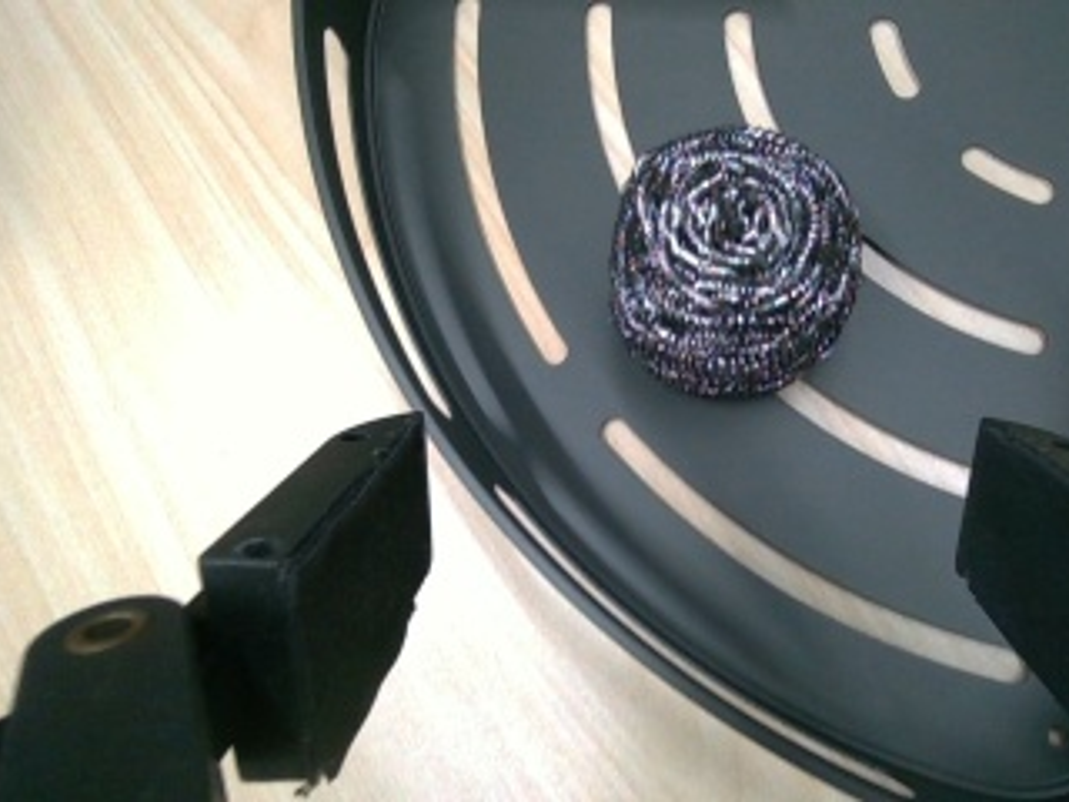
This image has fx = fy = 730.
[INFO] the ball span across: 0.05 metres
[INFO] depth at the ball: 0.15 metres
